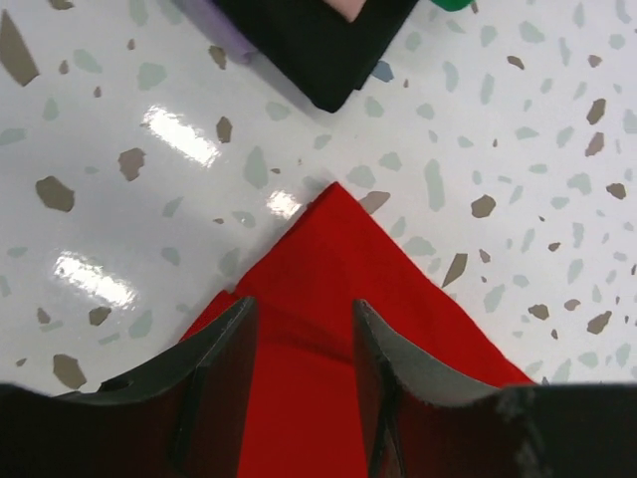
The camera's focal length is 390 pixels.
The camera sees the red cloth at (337,248) at a depth of 23.0 centimeters.
Out of the spot at (369,205) and the spot at (108,252), closest to the camera is the spot at (108,252).
The spot at (369,237) is at a depth of 23.1 centimeters.
The range from the camera to the spot at (275,283) is 22.1 centimeters.
Relative to the camera, the spot at (231,41) sits at a depth of 19.6 centimeters.
The direct distance between the spot at (369,205) and the red cloth at (337,248) works out to 3.3 centimeters.
The distance from the spot at (369,237) to the spot at (389,271) is 2.6 centimeters.
